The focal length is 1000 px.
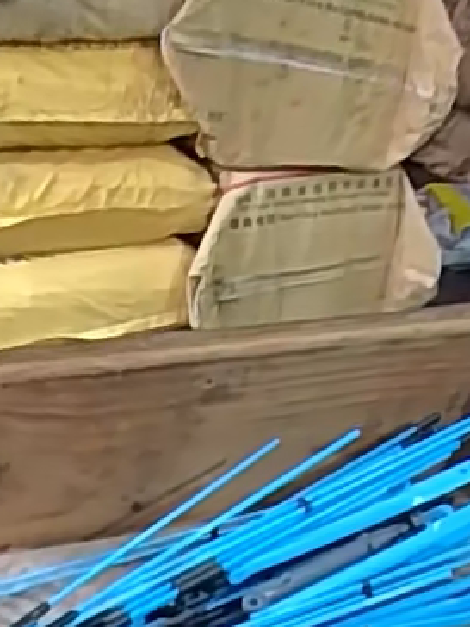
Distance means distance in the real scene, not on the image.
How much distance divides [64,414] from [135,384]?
0.111ft

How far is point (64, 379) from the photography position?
1.415 feet

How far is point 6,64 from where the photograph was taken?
51.56 inches

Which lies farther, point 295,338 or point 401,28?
point 401,28

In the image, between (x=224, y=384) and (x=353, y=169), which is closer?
(x=224, y=384)

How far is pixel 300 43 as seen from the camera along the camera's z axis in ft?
4.568

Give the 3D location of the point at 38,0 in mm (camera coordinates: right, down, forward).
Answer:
(-249, -395, 1263)

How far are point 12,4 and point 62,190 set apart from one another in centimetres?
25.3

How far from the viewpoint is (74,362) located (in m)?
0.436

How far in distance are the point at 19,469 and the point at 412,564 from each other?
179 millimetres

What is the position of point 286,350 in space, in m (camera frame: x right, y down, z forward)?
(0.024, 0.017, 0.469)

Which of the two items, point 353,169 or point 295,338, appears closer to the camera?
point 295,338

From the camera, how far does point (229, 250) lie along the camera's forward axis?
149.8 cm

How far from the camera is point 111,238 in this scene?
1.449 metres

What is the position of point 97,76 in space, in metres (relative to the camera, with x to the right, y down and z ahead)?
(-0.188, -0.322, 1.359)

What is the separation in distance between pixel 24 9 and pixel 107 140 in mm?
222

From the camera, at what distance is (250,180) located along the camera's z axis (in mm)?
1457

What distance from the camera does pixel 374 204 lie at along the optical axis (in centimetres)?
155.6

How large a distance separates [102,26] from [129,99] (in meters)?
0.103

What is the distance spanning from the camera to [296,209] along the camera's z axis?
4.929ft

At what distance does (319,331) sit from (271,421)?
4.9 cm
